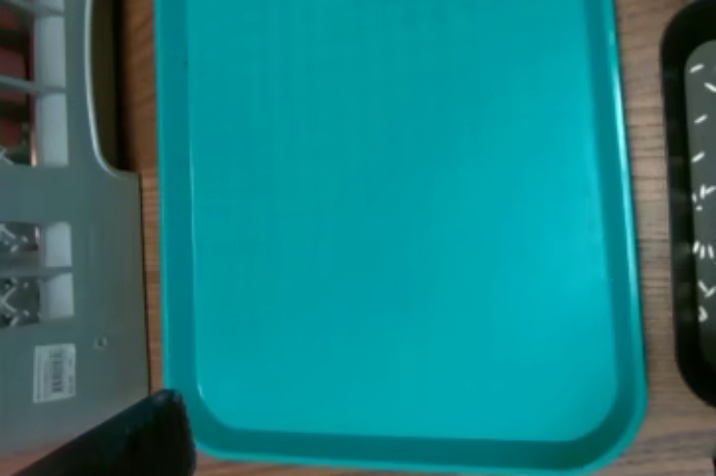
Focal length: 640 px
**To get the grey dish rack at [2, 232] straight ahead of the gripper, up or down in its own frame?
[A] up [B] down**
B

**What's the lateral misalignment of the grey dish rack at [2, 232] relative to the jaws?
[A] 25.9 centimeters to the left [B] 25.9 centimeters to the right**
A

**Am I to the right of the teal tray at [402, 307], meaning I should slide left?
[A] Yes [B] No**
A

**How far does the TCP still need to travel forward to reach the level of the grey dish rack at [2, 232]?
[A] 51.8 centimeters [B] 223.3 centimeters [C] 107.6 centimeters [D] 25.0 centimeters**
D

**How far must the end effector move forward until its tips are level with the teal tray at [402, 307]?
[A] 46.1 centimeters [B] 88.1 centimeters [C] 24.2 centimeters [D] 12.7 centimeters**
C

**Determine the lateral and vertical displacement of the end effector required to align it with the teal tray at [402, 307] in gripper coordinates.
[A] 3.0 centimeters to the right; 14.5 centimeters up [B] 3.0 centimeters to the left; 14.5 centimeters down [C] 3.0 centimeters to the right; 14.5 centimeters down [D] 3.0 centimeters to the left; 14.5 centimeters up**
B

